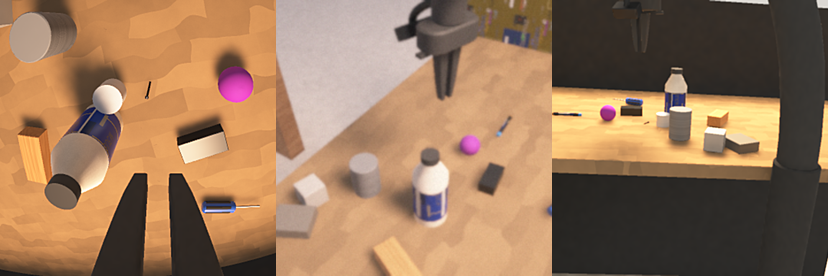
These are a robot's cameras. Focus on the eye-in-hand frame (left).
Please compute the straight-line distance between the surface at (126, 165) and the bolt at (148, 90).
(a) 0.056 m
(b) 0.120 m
b
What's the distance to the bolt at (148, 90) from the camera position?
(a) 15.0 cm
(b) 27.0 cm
b
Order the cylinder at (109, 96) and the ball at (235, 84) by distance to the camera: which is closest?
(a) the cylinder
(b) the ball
b
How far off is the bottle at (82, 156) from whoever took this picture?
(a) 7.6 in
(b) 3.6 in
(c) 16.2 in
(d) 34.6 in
a
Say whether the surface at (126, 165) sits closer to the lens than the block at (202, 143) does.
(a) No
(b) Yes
a
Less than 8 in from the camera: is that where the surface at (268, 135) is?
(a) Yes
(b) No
b
